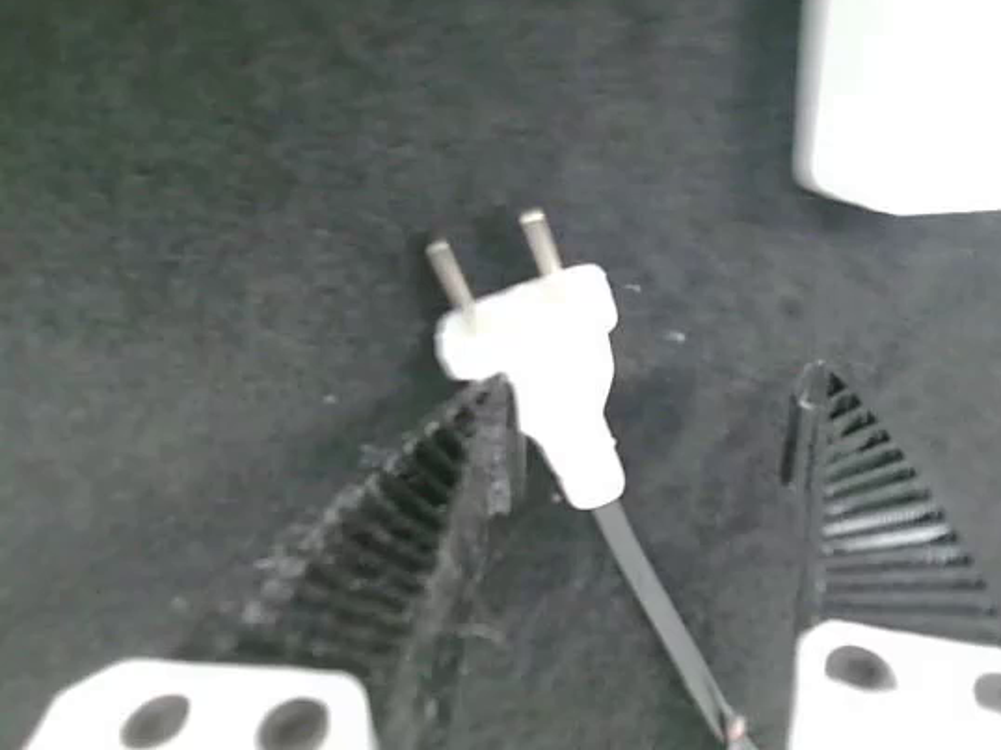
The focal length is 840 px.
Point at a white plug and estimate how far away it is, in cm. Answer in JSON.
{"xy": [540, 332], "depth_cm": 11.6}
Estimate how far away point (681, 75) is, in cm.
11.6
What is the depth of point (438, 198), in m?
0.11
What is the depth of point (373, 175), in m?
0.11
